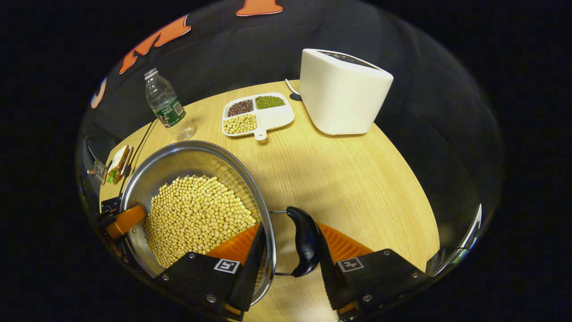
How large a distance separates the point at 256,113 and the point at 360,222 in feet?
0.97

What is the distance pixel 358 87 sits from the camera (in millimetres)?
158

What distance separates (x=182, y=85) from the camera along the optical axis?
0.34m

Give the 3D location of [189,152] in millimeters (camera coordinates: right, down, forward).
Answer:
(-130, -19, 160)

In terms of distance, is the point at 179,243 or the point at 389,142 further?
the point at 389,142

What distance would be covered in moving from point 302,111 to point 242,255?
31.9 cm

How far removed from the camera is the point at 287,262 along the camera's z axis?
0.465ft

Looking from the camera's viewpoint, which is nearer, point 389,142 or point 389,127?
point 389,142

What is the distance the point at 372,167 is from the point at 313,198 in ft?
0.41

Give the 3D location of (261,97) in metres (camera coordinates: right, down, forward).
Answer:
(-0.066, -0.195, 0.326)

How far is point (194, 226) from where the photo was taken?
148 millimetres

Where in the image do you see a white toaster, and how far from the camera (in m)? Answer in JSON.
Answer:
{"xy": [342, 91], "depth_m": 0.169}

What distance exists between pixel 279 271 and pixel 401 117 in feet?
2.32

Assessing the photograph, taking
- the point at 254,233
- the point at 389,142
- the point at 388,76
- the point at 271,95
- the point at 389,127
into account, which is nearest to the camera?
the point at 254,233

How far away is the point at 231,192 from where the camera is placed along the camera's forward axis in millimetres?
182

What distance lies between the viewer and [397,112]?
0.45m

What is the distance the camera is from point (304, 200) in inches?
7.55

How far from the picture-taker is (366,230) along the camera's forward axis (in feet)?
0.53
